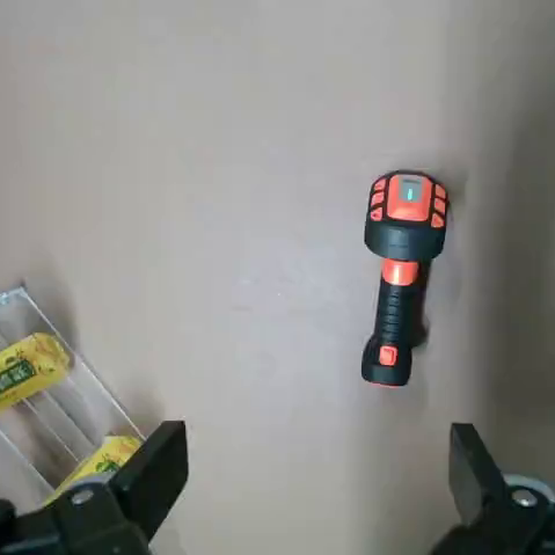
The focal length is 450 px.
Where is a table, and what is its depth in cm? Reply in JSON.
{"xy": [182, 151], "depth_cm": 46.7}
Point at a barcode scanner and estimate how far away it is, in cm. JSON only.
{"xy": [401, 271], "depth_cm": 39.7}
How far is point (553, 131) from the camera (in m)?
0.413
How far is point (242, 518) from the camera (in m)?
0.581
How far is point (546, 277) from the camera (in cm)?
44.8
